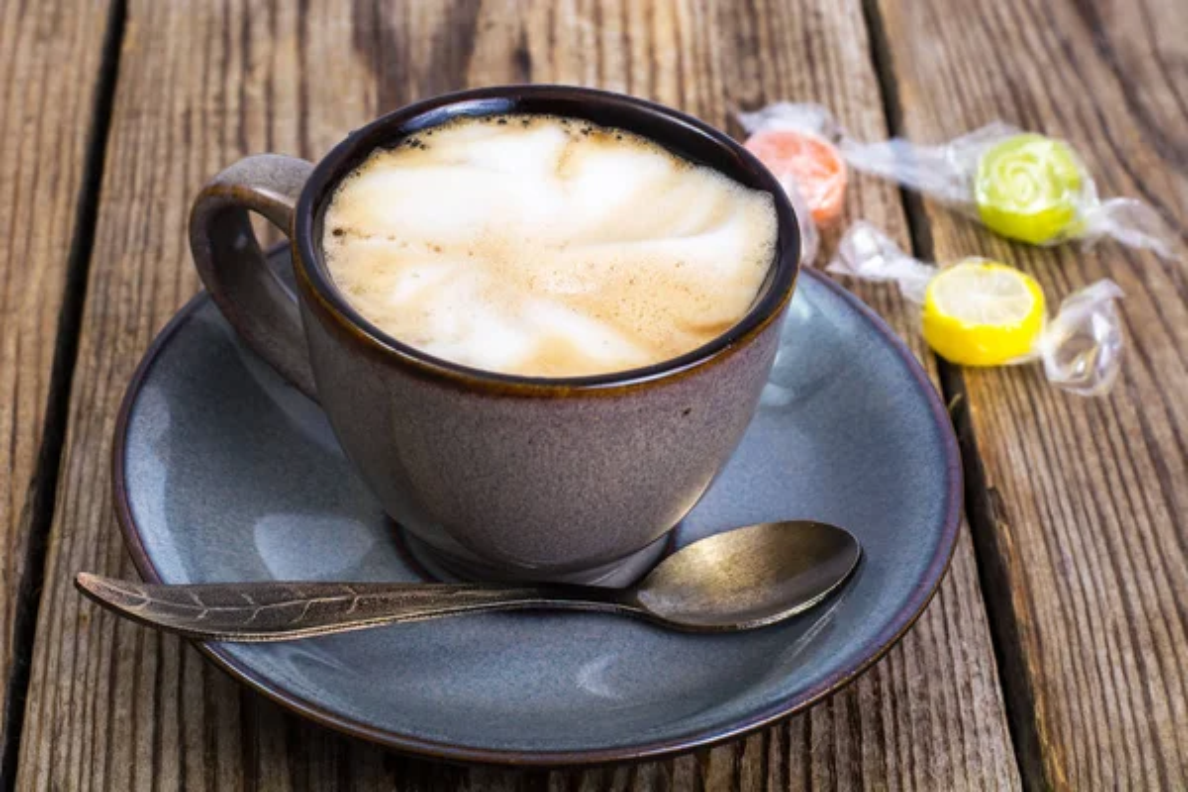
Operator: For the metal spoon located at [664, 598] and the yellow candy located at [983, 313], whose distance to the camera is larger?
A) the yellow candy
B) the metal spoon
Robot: A
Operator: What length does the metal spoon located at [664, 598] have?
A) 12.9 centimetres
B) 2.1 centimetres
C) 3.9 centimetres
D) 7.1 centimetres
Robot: A
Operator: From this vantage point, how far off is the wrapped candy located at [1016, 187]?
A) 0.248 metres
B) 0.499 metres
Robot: B
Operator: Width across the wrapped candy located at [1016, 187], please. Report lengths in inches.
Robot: 0.9 inches
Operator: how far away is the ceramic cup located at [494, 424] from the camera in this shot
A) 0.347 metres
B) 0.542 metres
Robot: A
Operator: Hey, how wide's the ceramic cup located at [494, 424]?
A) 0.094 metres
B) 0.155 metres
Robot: A
